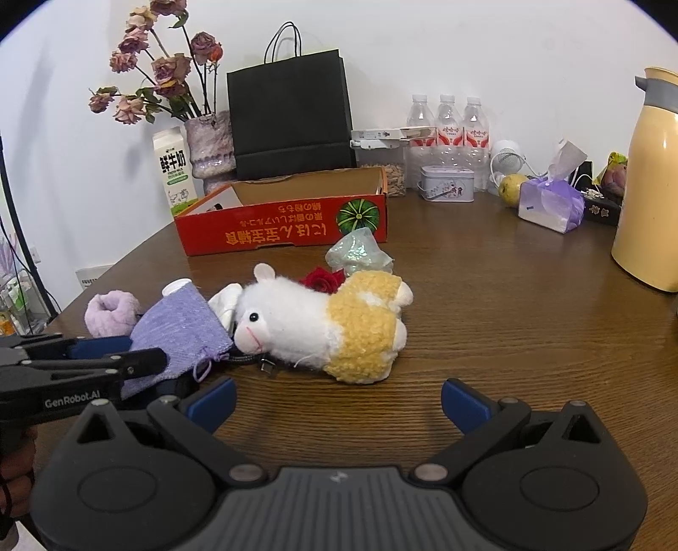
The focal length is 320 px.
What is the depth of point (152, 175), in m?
0.763
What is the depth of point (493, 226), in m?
0.463
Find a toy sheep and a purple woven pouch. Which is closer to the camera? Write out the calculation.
Toy sheep: at (351, 333), depth ≈ 19.4 cm
Purple woven pouch: at (182, 324), depth ≈ 23.1 cm
Comparison: 19.4 < 23.1
Closer to the camera: toy sheep
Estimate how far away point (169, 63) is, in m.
0.403
